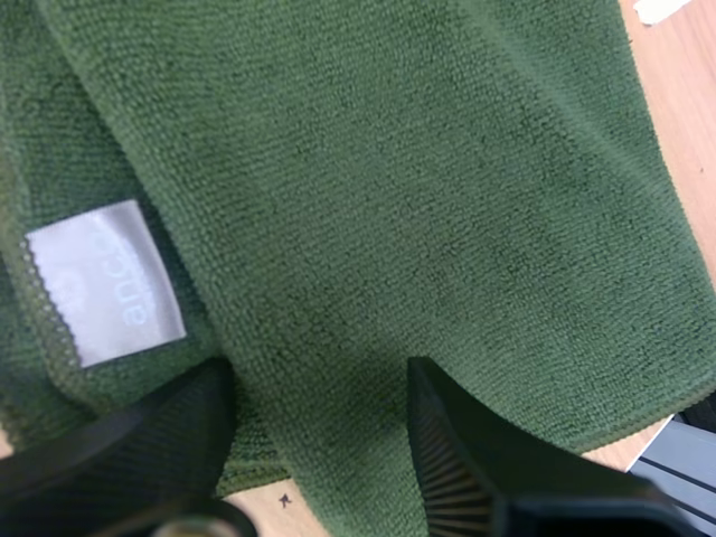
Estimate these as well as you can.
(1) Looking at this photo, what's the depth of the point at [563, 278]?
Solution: Around 154 millimetres.
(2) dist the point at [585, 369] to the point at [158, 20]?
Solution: It comes to 167 millimetres.
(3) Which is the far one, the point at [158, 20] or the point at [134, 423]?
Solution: The point at [158, 20] is further away.
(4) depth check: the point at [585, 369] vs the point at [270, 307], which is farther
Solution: The point at [585, 369] is the more distant one.
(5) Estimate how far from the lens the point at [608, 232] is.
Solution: Depth: 162 millimetres.
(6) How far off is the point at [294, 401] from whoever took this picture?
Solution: Roughly 114 millimetres from the viewpoint.
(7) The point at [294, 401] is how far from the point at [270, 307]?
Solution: Close to 26 millimetres.
